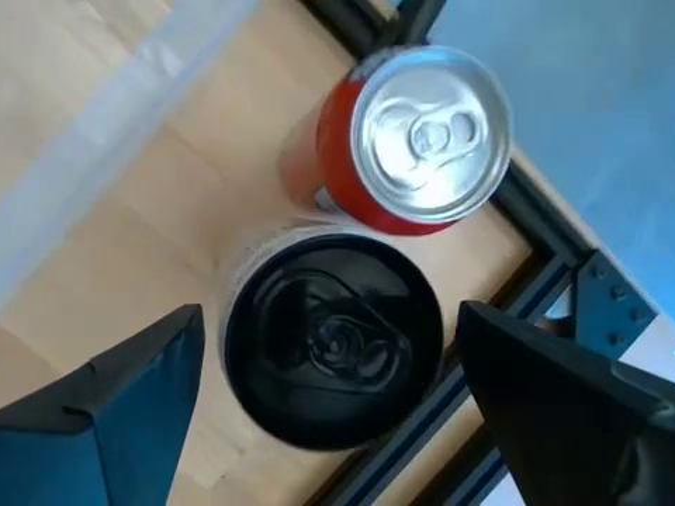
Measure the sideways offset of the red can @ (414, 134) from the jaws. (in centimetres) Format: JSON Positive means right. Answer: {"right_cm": 2.9}
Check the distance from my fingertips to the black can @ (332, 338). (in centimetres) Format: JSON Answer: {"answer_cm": 0.7}
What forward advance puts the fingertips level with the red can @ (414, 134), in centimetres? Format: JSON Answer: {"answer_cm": 4.9}
